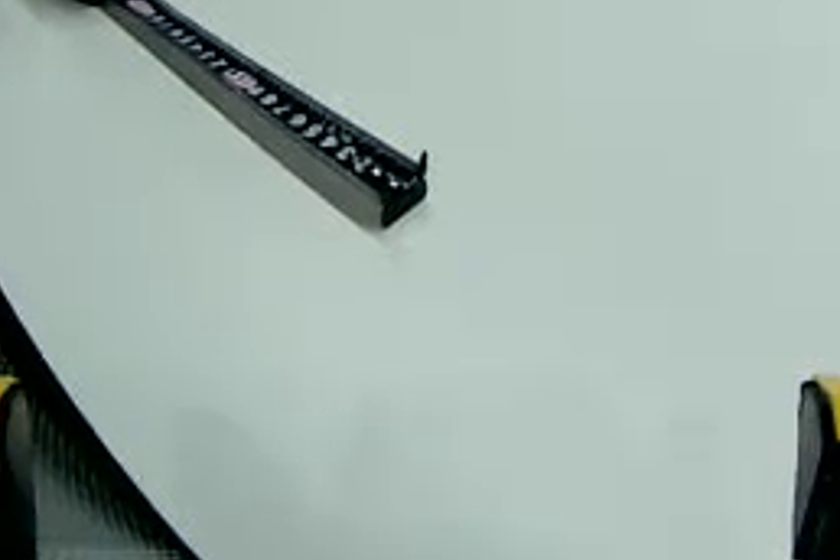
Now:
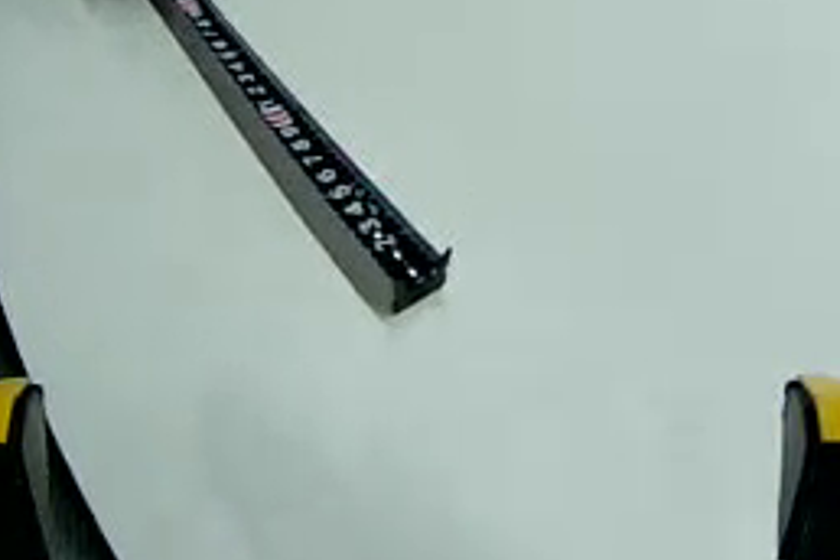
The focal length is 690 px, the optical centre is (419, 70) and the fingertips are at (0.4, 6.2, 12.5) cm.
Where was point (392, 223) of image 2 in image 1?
[367, 146]
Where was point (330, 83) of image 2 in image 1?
[289, 47]
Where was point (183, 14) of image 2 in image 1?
[137, 16]
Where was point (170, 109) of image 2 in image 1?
[134, 96]
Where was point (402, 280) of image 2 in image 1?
[386, 191]
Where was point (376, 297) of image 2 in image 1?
[363, 215]
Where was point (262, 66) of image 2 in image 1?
[219, 43]
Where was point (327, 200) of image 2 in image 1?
[301, 140]
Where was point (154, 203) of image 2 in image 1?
[134, 173]
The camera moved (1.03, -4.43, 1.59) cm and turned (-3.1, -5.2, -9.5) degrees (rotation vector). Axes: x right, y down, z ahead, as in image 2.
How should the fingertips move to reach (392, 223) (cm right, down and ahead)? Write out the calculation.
In image 1: (367, 146)
Lens distortion: small
Corrected for the turn = (367, 146) rotated by (3.1, 5.2, 9.5) degrees = (421, 104)
Disparity in y = 104 - 223 = -119 px
Pixels from centre = 104 - 70 = 34 px
Depth = (focal length * move down - pixels from centre * move ahead) / disparity = (690 * (-4.43) - 34 * 1.59) / (-119) = (-3056.7 - 54.06) / (-119) = -3110.76 / (-119) = 26.1 cm
Right of the camera = (x - centre x) * depth / focal length = (392 - 419) * 26.1 / 690 = -1.0 cm
Down from the camera = (y - centre y) * depth / focal length = (223 - 70) * 26.1 / 690 = 5.8 cm
From the fingertips = (right, down, depth) - fingertips = (-1.0, 5.8, 26.1) - (0.4, 6.2, 12.5) = (-1.4, -0.4, 13.6) cm
Would closing now pinch that exact spot? no
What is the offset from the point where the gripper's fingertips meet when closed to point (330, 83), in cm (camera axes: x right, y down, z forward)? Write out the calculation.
In image 1: (289, 47)
Lens distortion: small
Corrected for the turn = (289, 47) rotated by (3.1, 5.2, 9.5) degrees = (361, -6)
Disparity in y = -6 - 83 = -89 px
Pixels from centre = -6 - 70 = -76 px
Depth = (focal length * move down - pixels from centre * move ahead) / disparity = (690 * (-4.43) - (-76) * 1.59) / (-89) = (-3056.7 - (-120.84)) / (-89) = -2935.86 / (-89) = 33.0 cm
Right of the camera = (x - centre x) * depth / focal length = (330 - 419) * 33.0 / 690 = -4.3 cm
Down from the camera = (y - centre y) * depth / focal length = (83 - 70) * 33.0 / 690 = 0.6 cm
From the fingertips = (right, down, depth) - fingertips = (-4.3, 0.6, 33.0) - (0.4, 6.2, 12.5) = (-4.7, -5.6, 20.5) cm
Would closing now pinch that exact spot? no
